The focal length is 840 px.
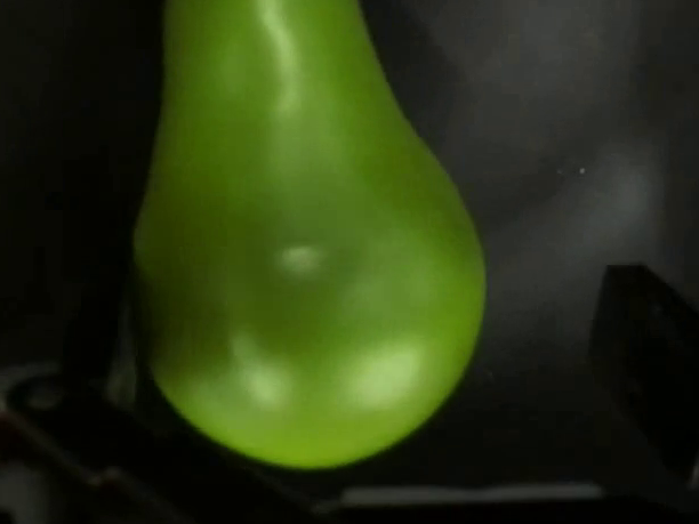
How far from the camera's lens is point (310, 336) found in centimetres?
12.8

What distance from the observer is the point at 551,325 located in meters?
0.20

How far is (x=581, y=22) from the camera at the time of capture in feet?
0.57

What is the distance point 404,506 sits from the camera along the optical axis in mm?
92

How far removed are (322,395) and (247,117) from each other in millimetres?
44

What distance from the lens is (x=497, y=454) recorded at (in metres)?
0.19

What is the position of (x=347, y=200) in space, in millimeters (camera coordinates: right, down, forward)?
(0, -9, 129)

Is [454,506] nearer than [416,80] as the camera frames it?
Yes

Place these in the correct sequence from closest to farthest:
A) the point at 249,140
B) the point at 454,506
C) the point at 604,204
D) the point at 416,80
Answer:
1. the point at 454,506
2. the point at 249,140
3. the point at 416,80
4. the point at 604,204

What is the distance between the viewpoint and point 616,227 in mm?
195

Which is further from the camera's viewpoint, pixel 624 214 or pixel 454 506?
pixel 624 214

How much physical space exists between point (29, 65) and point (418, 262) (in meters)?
0.06

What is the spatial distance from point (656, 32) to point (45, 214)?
122mm

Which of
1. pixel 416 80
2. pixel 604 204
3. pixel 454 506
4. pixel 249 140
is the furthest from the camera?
pixel 604 204

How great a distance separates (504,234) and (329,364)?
0.08 m

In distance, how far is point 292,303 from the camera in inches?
5.01

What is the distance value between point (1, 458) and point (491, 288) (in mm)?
132

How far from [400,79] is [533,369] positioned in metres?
0.07

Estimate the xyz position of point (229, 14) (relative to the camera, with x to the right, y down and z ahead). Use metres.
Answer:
(-0.018, -0.036, 0.123)

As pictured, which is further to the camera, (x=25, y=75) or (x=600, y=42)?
(x=600, y=42)

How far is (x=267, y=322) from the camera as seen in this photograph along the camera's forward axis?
0.418ft

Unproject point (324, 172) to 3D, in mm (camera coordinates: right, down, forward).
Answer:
(-4, -13, 128)

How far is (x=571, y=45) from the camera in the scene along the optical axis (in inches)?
6.91
